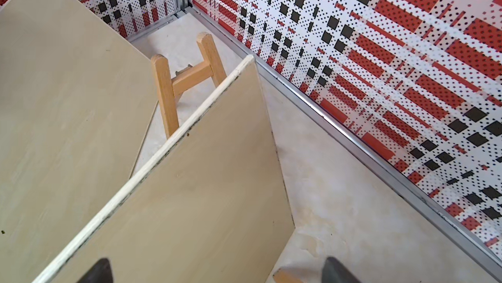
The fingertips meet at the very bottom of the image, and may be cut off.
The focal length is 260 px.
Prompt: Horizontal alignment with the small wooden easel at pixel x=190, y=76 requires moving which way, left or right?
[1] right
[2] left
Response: [2]

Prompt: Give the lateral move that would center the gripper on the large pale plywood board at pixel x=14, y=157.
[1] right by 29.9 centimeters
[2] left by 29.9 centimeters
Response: [2]

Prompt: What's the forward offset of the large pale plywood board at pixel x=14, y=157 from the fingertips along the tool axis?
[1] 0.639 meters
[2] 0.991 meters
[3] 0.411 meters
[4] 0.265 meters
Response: [4]

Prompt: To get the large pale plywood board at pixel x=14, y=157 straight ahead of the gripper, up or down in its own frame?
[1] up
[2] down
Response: [2]

